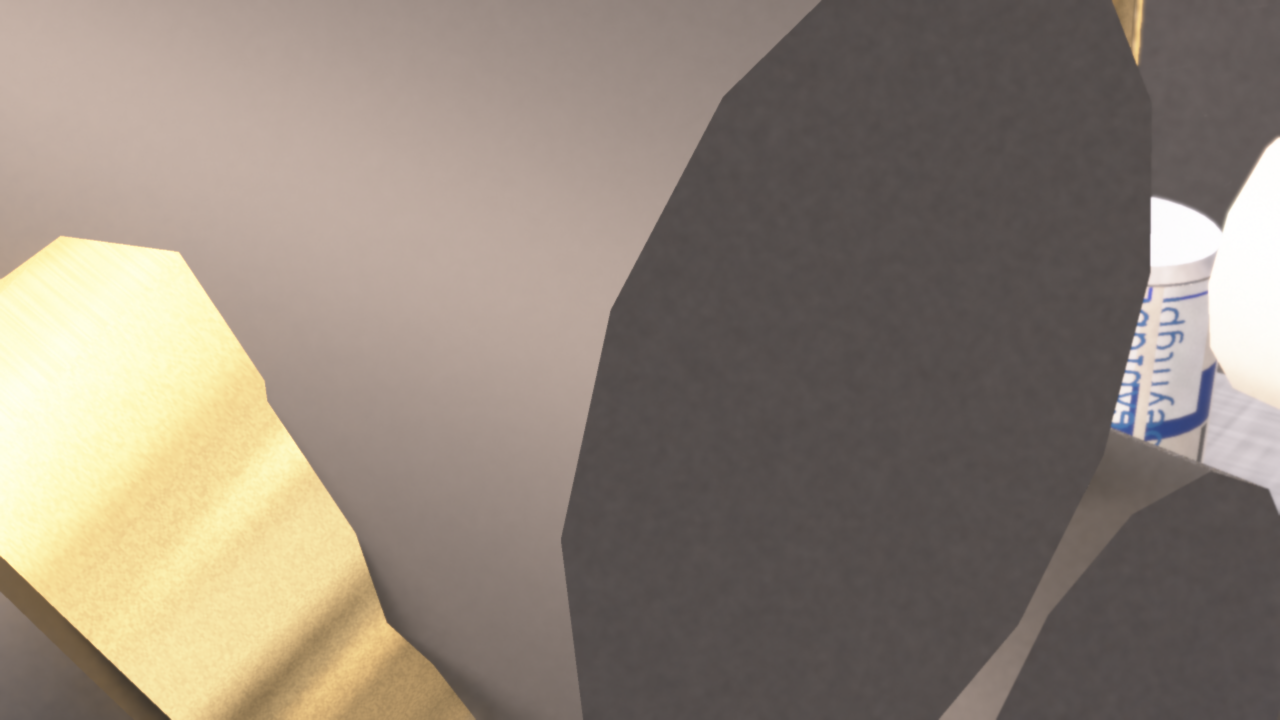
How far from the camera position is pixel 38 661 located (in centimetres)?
34.2

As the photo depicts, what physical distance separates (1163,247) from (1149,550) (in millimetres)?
394

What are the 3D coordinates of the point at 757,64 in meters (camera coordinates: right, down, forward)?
(0.012, -0.030, 0.314)

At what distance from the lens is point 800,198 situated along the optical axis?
1.073ft

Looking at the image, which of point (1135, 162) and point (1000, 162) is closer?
point (1000, 162)

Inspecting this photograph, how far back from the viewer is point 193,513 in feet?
1.107

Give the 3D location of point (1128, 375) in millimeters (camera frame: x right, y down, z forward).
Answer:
(140, 4, 897)

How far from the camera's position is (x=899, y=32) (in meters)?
0.331

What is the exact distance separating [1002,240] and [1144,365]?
546 mm

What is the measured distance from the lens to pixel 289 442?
340 mm

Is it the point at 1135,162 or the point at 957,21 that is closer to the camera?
the point at 957,21

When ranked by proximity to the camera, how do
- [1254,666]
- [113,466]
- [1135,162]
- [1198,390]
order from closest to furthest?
1. [113,466]
2. [1135,162]
3. [1254,666]
4. [1198,390]

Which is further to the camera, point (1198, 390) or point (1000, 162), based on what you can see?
point (1198, 390)

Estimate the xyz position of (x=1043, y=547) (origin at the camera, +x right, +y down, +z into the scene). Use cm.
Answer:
(5.1, 2.4, 39.2)

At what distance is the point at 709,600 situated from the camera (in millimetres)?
338

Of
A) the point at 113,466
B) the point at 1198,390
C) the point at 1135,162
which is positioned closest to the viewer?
the point at 113,466

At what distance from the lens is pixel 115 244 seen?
353 mm

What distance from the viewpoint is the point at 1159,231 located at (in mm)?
913

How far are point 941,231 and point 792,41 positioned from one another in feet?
0.137

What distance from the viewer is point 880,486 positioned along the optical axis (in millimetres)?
358

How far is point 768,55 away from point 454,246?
0.038 metres

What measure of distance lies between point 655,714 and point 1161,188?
108.79 inches

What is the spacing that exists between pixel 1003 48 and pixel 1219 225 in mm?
2667
